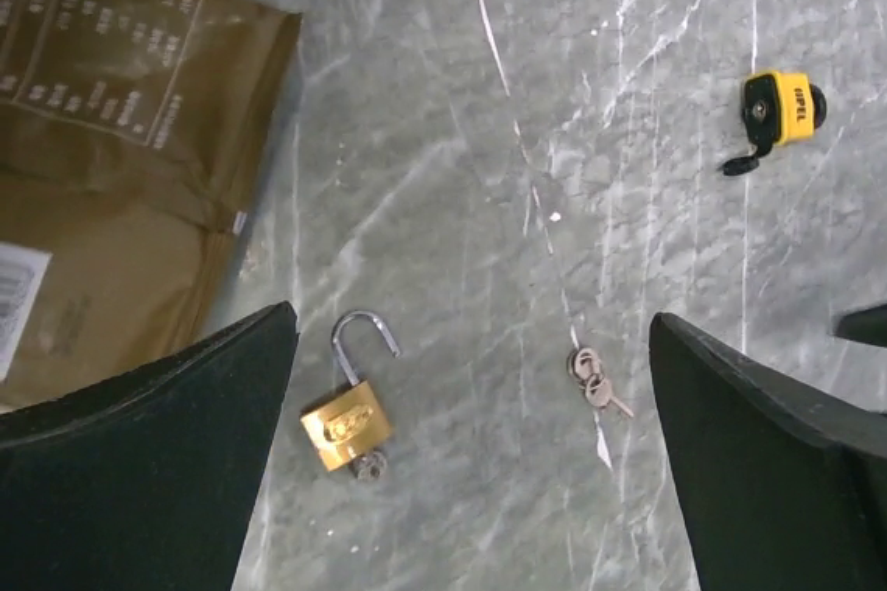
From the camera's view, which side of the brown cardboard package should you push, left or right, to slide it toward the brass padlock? Left.
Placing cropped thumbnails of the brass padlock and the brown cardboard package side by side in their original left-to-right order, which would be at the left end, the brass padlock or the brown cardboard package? The brown cardboard package.
